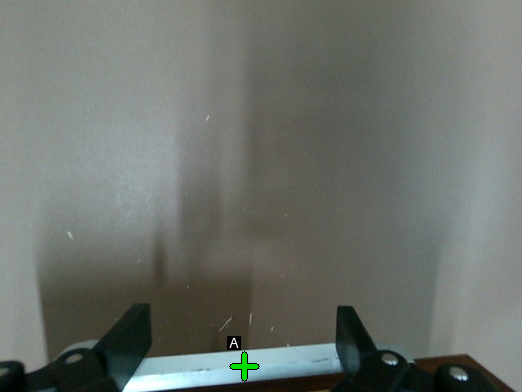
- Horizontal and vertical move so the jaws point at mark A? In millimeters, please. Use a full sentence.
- Pointing the fingers straight at mark A calls for a shift of 2 mm right and 9 mm down.
